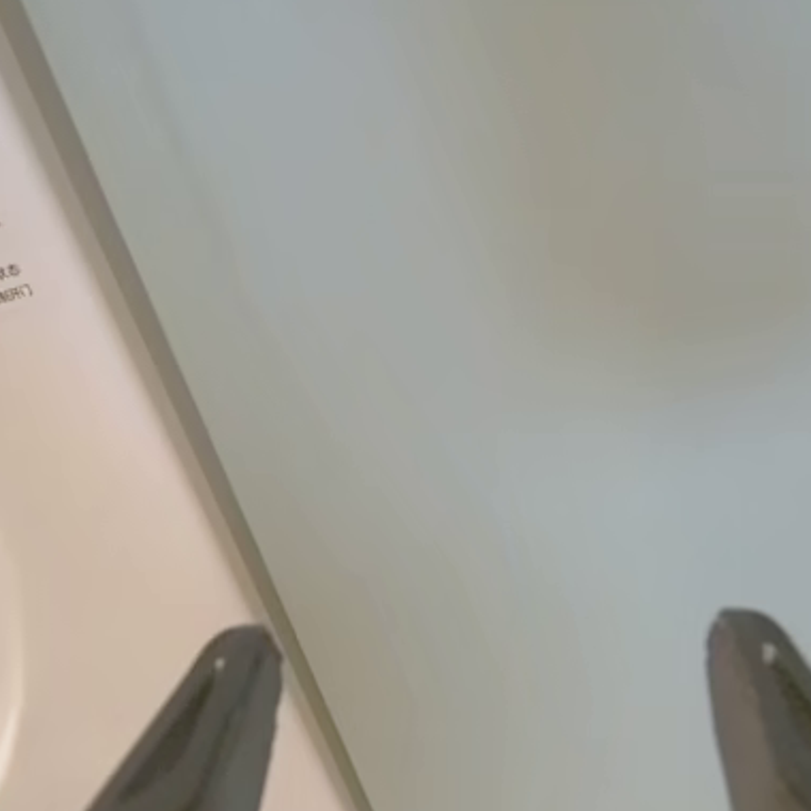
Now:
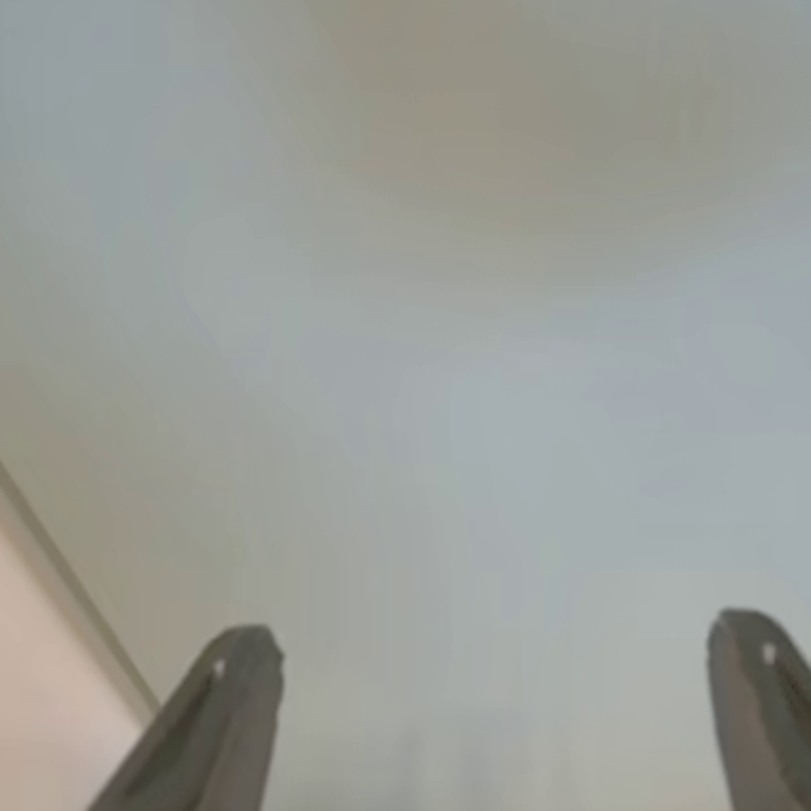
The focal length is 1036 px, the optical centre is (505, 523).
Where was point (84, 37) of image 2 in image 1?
[384, 293]
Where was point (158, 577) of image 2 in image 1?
[384, 693]
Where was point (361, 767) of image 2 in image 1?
out of view
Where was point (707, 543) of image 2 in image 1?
out of view
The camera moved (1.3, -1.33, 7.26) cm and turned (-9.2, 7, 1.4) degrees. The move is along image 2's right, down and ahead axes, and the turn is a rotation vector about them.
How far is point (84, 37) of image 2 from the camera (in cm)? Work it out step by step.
In image 1: (384, 293)
Lens distortion: too large to triangulate
Estimated depth ≈ 20.8 cm
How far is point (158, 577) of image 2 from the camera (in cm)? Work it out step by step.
In image 1: (384, 693)
Lens distortion: small
With the camera's turn undone = (384, 693) rotated by (9.2, -7, -1.4) degrees = (258, 531)
Parallax in x = 258 - 158 = 100 px
Pixels from centre = 258 - 505 = -247 px
Depth = (focal length * move right - pixels from centre * move ahead) / parallax = (1036 * 1.3 - (-247) * 7.26) / 100 = (1346.8 - (-1793.22)) / 100 = 3140.02 / 100 = 31.4 cm
